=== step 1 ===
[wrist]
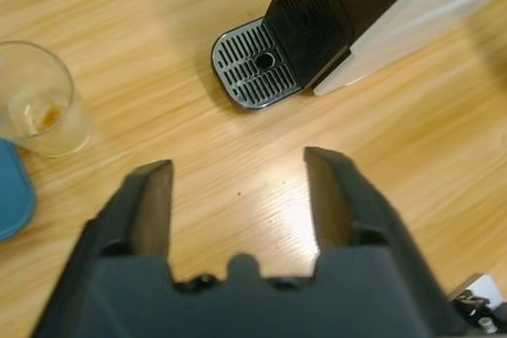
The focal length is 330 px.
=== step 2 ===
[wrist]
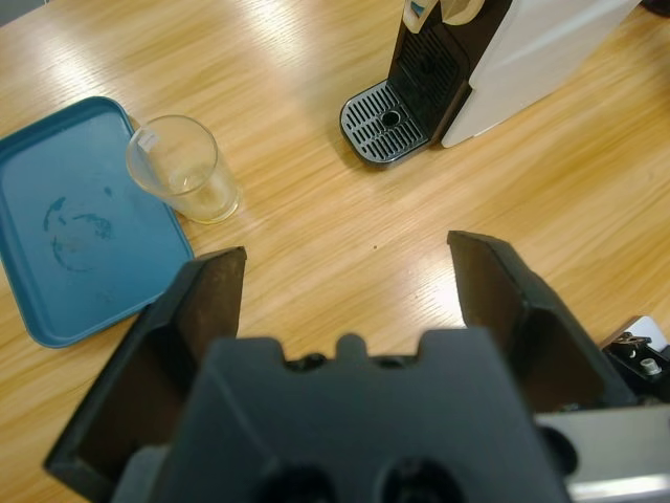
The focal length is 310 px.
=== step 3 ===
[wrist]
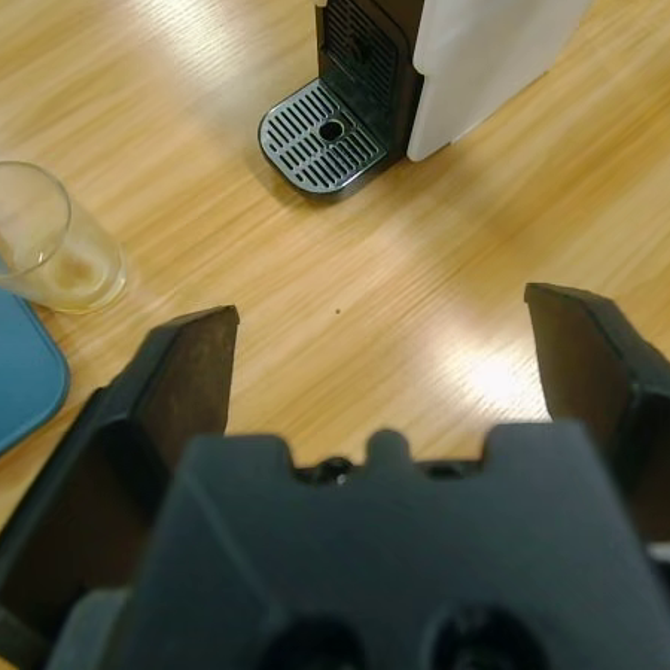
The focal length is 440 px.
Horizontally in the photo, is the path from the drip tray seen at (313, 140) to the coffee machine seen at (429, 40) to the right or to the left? Right.
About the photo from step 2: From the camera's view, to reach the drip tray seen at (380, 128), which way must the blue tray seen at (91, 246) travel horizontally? Right.
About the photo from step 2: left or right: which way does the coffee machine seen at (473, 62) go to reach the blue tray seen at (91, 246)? Left.
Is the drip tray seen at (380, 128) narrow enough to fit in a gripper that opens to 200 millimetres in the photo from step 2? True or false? True.
